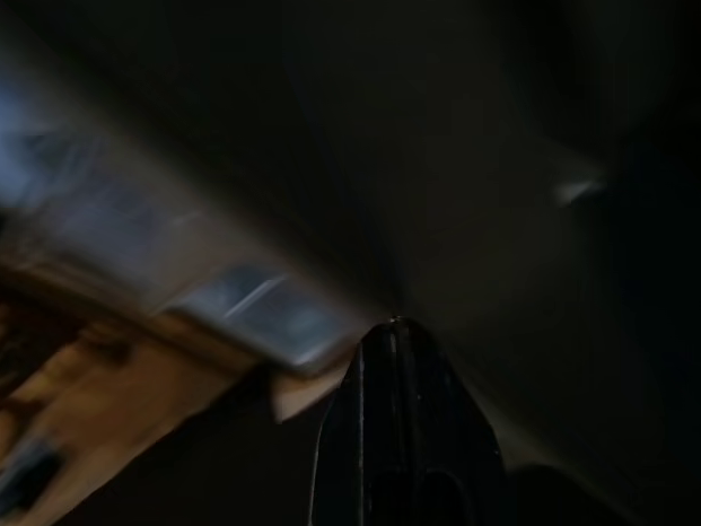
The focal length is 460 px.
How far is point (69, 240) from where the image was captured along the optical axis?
82.2 centimetres

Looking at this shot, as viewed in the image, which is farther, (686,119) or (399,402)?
(686,119)

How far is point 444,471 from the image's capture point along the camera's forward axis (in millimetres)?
68

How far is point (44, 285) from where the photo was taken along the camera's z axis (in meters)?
0.891

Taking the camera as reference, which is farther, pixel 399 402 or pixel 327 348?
pixel 327 348

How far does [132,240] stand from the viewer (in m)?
0.823

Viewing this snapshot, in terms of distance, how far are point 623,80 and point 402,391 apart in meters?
0.949

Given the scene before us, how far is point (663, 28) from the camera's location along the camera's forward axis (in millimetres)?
786

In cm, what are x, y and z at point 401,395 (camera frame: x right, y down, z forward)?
(0.9, 2.3, 7.9)

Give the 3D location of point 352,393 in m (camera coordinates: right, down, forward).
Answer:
(0.001, 0.024, 0.084)

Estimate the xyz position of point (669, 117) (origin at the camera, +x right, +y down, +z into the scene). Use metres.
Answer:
(0.619, -0.281, 0.858)

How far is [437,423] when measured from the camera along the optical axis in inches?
2.96

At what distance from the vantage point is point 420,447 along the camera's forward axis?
7.1 cm

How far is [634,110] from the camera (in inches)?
33.07

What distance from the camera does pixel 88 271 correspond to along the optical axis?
853 mm

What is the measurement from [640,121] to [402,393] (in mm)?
992

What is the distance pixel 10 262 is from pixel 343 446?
1001mm

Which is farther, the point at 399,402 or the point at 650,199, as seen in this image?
the point at 650,199

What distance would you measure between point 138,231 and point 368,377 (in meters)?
0.832

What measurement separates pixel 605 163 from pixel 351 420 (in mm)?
968
